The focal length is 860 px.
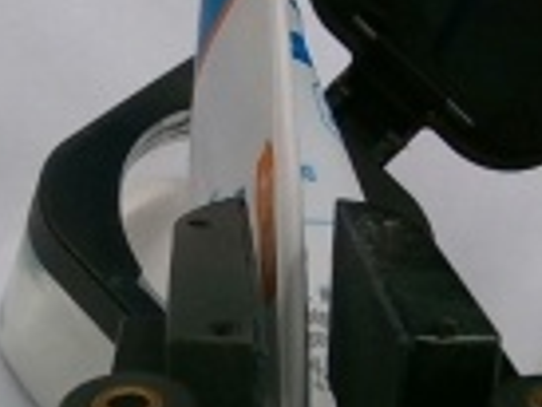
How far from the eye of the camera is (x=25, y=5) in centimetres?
29.1

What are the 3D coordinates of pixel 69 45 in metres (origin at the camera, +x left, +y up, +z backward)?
(0.068, 0.053, -0.289)

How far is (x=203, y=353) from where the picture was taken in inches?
2.99

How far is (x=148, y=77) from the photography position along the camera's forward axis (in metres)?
0.30

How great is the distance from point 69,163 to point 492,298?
0.18 m

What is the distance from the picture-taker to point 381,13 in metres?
0.20

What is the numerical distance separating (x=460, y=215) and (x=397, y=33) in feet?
0.43

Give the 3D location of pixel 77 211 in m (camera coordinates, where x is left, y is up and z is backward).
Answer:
(0.038, -0.002, -0.165)

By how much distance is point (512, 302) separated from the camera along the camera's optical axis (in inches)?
12.12

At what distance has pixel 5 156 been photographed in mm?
258

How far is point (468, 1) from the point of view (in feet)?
0.62

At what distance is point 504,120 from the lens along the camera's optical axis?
0.643ft

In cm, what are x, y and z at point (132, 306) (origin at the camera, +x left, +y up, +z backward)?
(2.6, -1.9, -15.9)

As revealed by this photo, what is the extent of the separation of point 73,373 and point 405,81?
101 millimetres

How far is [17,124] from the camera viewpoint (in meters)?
0.27

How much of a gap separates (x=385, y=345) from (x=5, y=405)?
0.17 m
